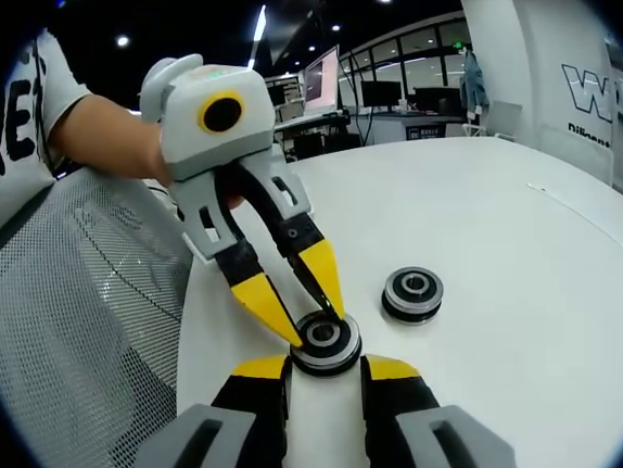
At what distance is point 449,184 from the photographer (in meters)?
0.33

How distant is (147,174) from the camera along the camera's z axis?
0.575ft

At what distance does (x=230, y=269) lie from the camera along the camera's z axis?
0.12 meters

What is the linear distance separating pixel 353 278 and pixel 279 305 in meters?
0.09

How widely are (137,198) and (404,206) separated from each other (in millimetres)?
359

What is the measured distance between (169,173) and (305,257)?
10.5 cm

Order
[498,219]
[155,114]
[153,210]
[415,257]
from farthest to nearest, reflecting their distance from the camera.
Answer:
[153,210] → [498,219] → [415,257] → [155,114]

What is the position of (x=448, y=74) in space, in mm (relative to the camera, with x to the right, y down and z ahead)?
(1992, -2412, 2325)

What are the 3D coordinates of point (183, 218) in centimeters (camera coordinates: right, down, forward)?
(-8.1, -1.1, 13.0)

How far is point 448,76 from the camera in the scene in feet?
7.70

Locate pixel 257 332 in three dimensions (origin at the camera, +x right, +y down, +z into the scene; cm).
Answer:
(-4.0, 7.2, 15.5)

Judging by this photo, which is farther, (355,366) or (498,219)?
(498,219)

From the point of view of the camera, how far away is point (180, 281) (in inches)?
9.27

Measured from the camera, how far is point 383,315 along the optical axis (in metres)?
0.15

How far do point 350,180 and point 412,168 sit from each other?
139 millimetres

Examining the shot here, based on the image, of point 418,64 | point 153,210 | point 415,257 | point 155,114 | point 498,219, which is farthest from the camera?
point 418,64

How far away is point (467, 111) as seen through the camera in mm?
1656

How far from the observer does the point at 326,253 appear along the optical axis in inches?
5.33

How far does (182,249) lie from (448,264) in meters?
0.32

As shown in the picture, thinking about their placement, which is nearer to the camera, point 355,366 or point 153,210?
point 355,366

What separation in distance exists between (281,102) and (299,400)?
3.52 m

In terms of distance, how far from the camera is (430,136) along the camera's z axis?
72.04 inches

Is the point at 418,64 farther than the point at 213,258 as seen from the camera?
Yes
